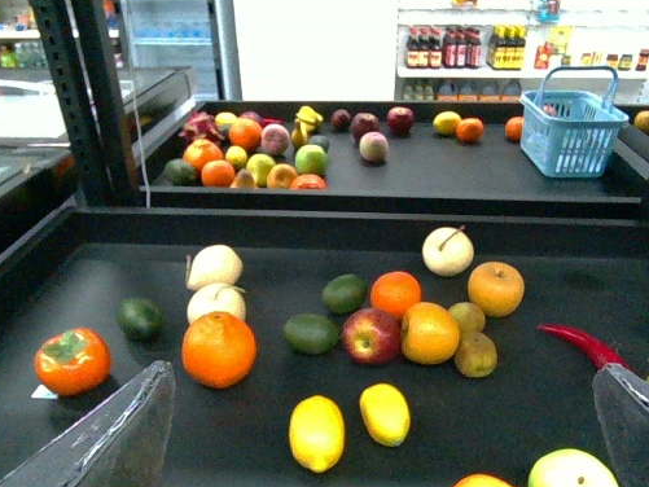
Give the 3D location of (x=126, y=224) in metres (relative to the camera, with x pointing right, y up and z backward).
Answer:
(-0.389, 0.036, -1.026)

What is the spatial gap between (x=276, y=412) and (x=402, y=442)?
0.535 feet

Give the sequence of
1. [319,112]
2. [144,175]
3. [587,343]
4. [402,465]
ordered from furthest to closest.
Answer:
[319,112] > [144,175] > [587,343] > [402,465]

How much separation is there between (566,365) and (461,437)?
0.212 meters

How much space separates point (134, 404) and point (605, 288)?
0.948 meters

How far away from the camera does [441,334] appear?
27.20 inches

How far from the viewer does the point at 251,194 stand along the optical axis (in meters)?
1.104

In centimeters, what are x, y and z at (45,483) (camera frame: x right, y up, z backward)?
(-3.7, -3.2, -6.7)

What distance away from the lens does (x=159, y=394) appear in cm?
9.3

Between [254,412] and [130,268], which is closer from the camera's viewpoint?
[254,412]

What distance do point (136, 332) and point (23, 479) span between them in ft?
2.409

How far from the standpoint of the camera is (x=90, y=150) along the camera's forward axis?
97.7 centimetres

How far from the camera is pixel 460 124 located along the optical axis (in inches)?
63.24

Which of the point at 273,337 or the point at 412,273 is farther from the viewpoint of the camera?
the point at 412,273

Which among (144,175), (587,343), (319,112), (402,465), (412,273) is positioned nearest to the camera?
(402,465)

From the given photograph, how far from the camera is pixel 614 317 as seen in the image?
803mm

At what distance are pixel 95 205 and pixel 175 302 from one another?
1.062 feet

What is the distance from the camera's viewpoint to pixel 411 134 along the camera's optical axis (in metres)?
1.674

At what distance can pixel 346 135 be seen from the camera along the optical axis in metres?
1.675

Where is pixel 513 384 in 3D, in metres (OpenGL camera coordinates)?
(0.256, -0.190, -0.681)

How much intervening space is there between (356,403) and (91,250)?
0.646 m

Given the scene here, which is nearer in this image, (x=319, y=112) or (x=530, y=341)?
(x=530, y=341)

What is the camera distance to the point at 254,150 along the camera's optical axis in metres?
1.530
